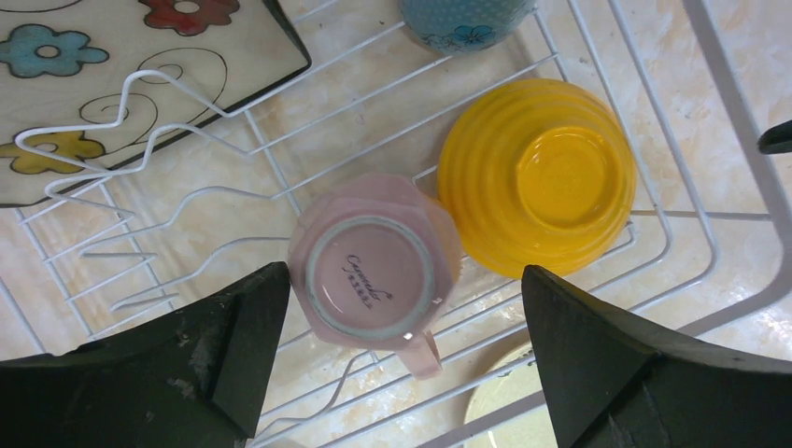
Determine whether the upturned pink cup lies to the right or left of the gripper in image coordinates.
left
With respect to the camera, is the upturned pink cup moved farther or closer when it's brought to the orange-yellow bowl @ (536,178)?
farther
Must the orange-yellow bowl @ (536,178) travel right to line up horizontally with the gripper, which stays where it is?
No.
For the upturned pink cup to reach the orange-yellow bowl @ (536,178), which vertical direction in the image does it need to move?
up
